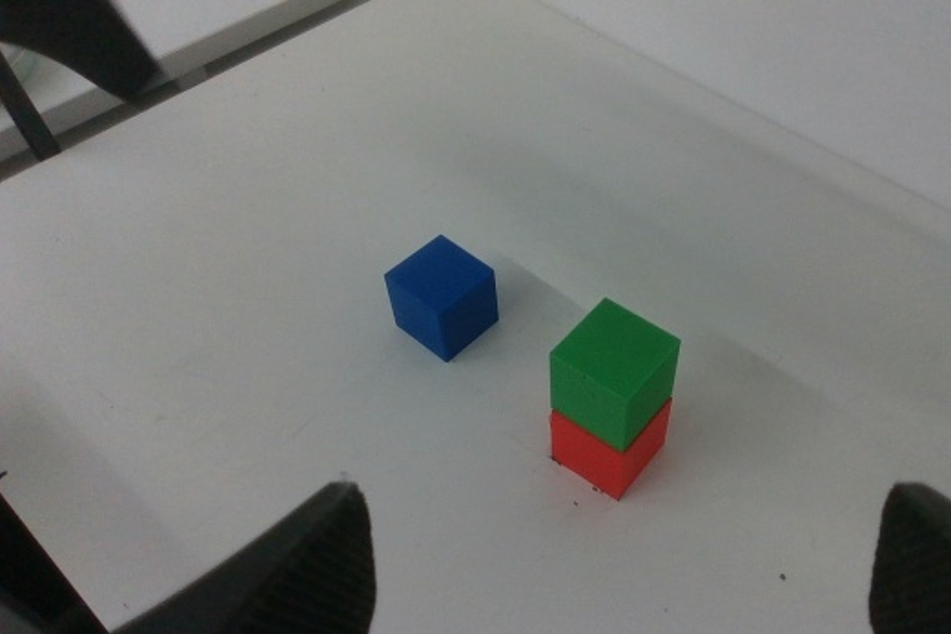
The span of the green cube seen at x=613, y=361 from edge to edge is 6 centimeters.
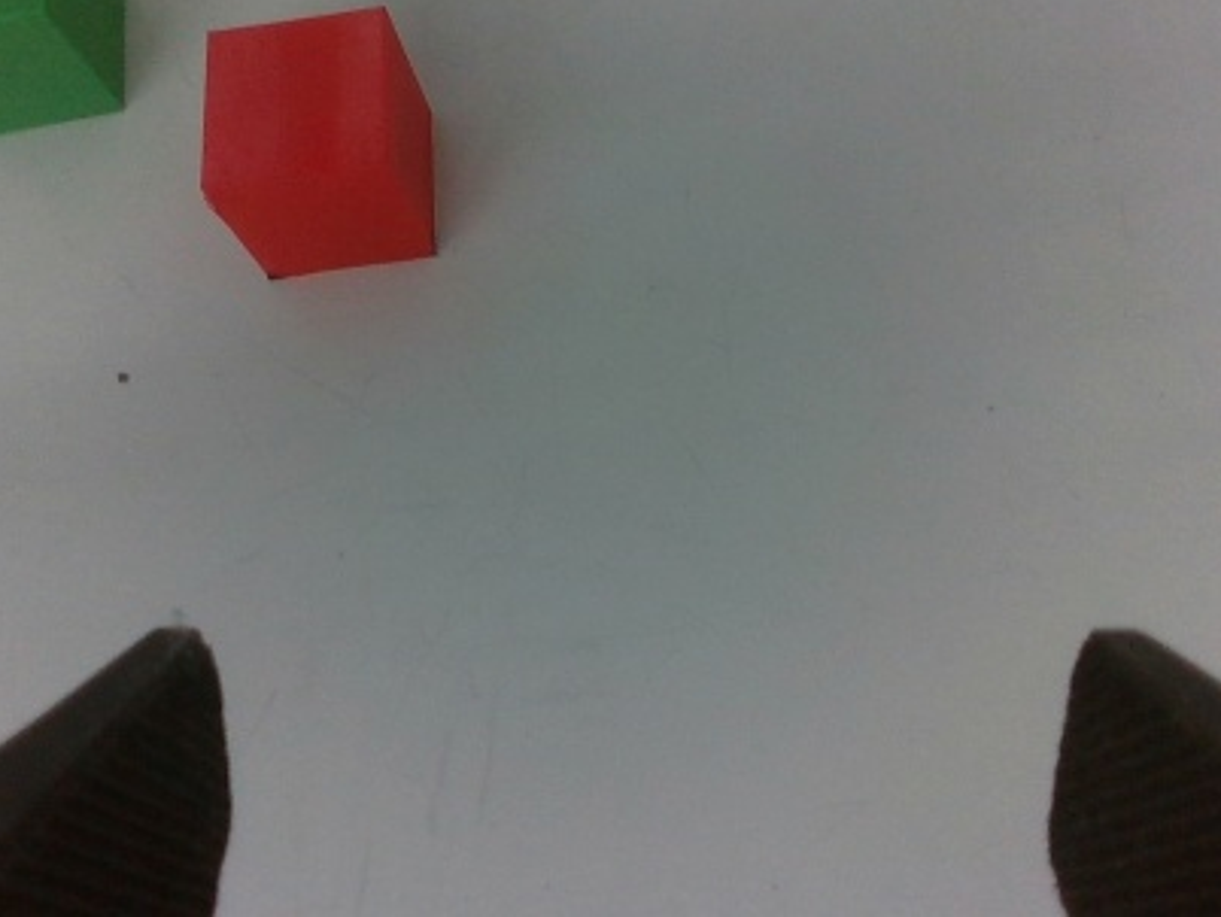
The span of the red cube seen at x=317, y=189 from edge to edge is 6 centimeters.
